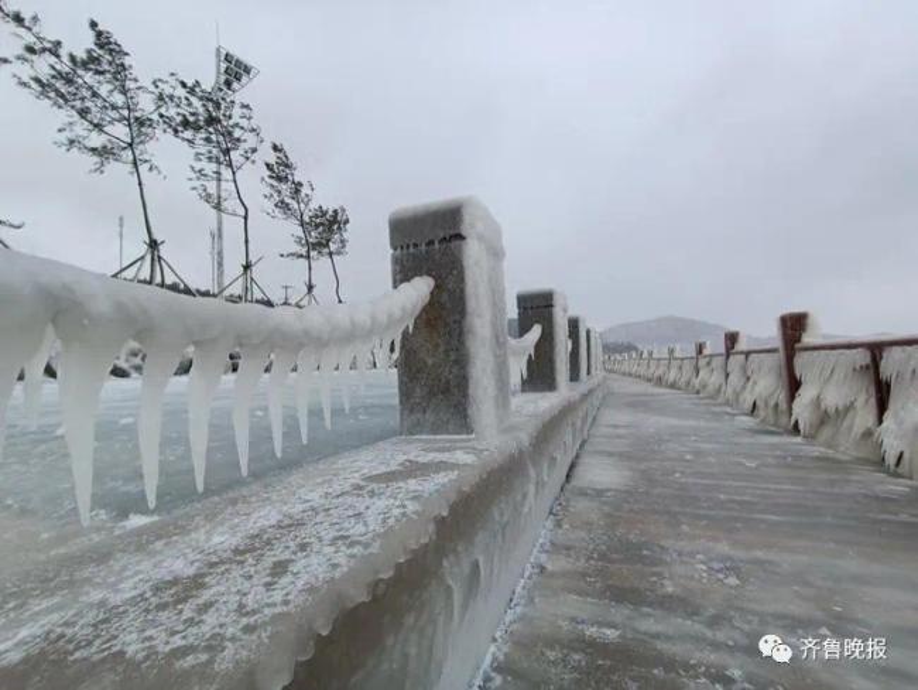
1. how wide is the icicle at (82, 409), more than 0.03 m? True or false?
true
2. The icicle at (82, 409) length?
The estimated length of the icicle at (82, 409) is 0.370 m.
